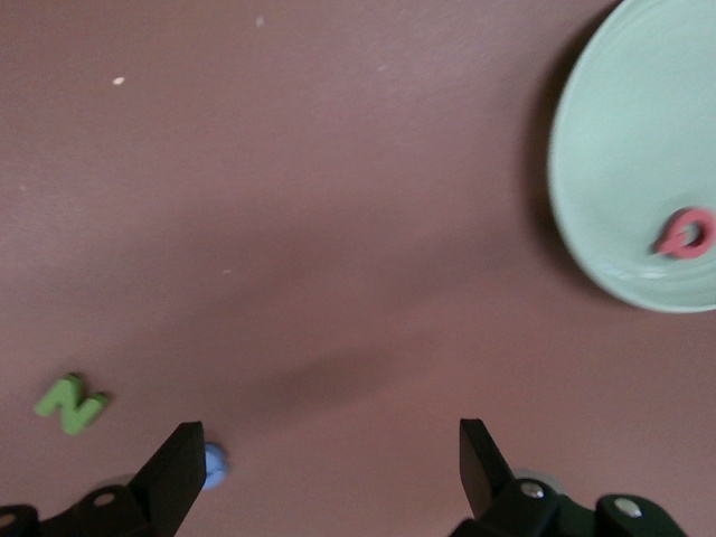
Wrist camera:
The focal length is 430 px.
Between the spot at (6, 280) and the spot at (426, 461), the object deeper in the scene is the spot at (426, 461).
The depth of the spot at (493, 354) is 29.2 centimetres.
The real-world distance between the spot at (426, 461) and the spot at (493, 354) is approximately 9.4 centimetres.
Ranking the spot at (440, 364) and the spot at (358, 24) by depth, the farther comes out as the spot at (440, 364).
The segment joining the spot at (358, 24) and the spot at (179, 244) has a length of 16.1 centimetres.
